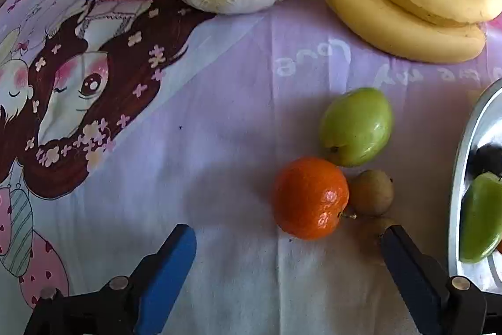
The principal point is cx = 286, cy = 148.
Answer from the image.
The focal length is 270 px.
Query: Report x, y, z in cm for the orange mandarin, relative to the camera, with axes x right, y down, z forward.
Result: (1.1, 1.9, 11.7)
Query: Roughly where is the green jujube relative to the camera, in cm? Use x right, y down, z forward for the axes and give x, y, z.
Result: (3.3, -1.4, 12.8)
